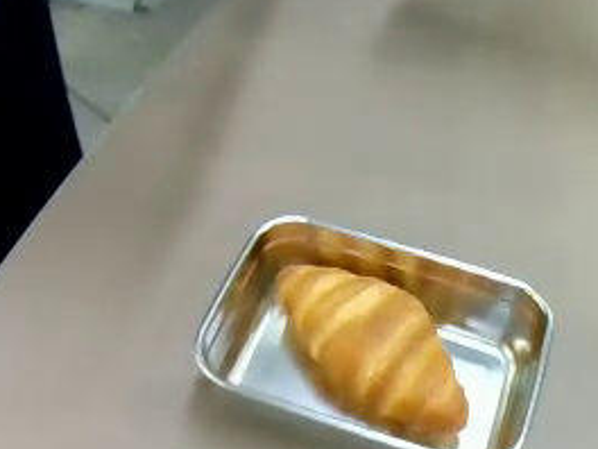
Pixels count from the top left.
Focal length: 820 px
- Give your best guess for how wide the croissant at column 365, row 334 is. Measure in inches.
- Approx. 3.0 inches.
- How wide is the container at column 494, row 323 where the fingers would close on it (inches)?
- Approx. 4.7 inches.
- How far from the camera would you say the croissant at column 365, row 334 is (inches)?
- Approx. 18.3 inches.
